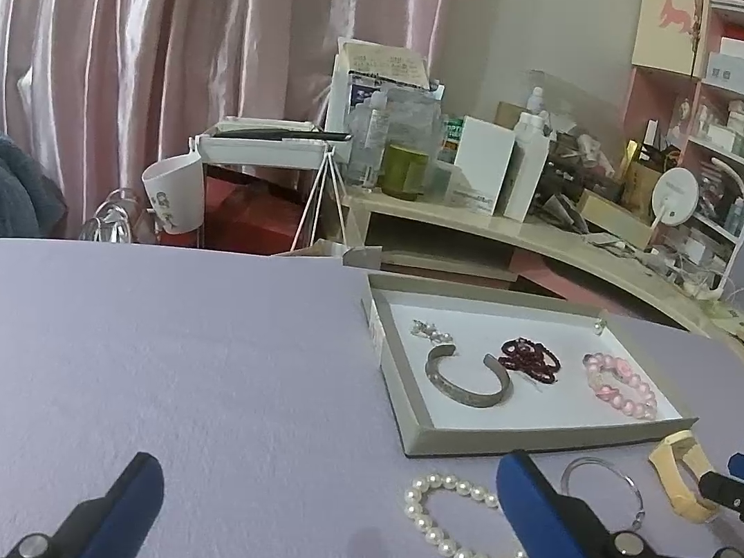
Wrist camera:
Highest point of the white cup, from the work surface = 49 millimetres
